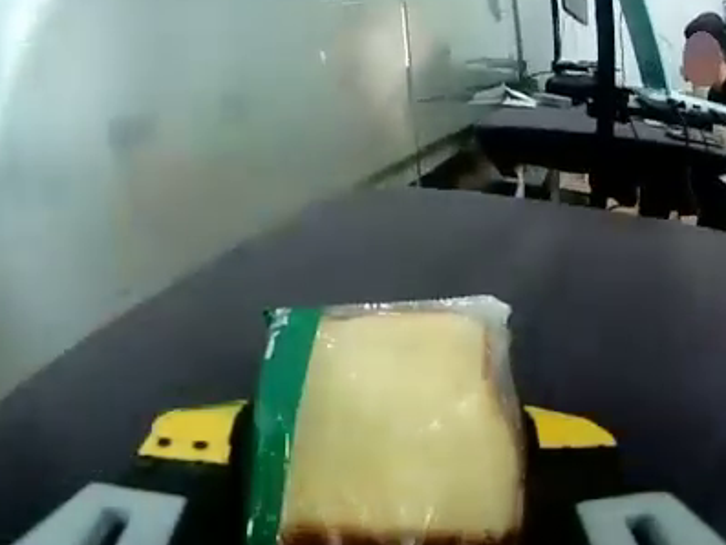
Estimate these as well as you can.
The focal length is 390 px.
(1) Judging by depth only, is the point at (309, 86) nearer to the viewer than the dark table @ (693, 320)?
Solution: No.
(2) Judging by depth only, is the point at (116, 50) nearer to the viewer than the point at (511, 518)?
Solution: No.
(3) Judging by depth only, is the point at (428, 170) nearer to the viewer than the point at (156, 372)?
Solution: No.
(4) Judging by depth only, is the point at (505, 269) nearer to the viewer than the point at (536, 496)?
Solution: No.
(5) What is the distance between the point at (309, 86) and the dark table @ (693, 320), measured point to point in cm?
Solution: About 47.8 cm.
